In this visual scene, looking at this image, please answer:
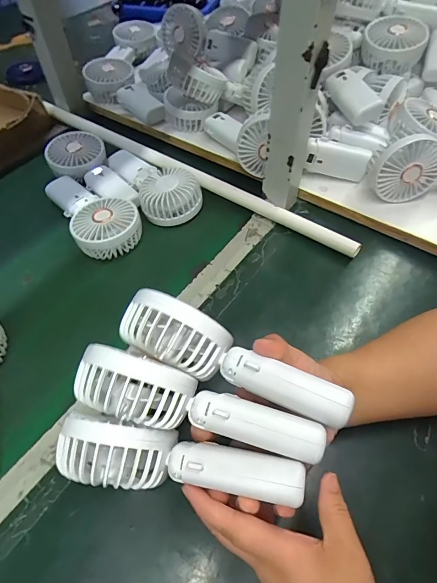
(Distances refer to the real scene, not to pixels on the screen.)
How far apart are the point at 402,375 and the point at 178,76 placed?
495mm

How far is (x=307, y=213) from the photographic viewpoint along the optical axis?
1.710 ft

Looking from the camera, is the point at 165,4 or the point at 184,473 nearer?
the point at 184,473

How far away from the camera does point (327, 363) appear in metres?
0.331

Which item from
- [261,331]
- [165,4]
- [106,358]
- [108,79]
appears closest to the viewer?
[106,358]

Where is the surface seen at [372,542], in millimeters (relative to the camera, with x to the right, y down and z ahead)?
(129, 210, 306)

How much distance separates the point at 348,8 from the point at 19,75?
64.3 cm

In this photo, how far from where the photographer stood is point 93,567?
0.972ft

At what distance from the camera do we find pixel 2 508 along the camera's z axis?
0.317m

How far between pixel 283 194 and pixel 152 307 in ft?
0.966

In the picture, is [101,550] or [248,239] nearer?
[101,550]

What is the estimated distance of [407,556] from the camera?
0.299 metres

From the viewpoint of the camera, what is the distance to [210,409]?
25.5 cm

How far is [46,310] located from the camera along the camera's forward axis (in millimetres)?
445

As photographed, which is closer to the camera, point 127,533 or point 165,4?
point 127,533

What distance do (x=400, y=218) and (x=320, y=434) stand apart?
0.350m

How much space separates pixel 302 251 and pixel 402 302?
13.4 cm

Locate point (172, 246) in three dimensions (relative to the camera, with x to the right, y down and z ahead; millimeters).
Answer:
(-66, -64, 520)

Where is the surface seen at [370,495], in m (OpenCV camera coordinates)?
(0.135, 0.181, 0.324)

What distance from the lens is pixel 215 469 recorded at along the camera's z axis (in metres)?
0.247

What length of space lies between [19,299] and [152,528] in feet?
0.991

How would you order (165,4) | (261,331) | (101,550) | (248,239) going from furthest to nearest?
(165,4), (248,239), (261,331), (101,550)

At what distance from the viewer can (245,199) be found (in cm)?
51.7
